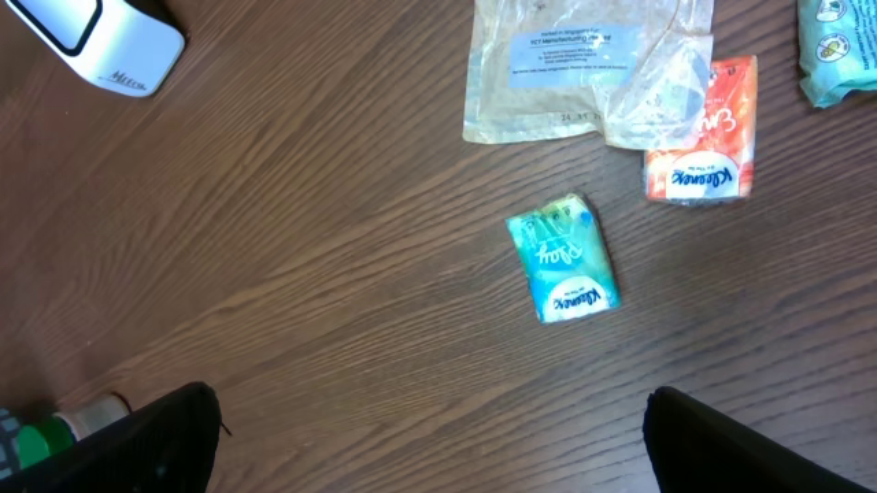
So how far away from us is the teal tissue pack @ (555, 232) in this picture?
271mm
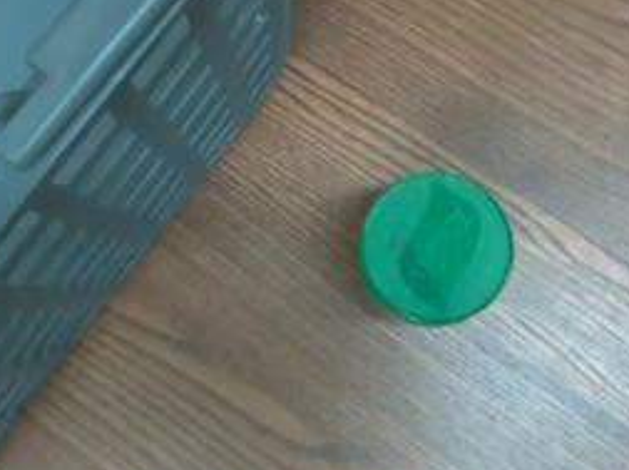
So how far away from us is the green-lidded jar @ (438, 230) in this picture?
350mm
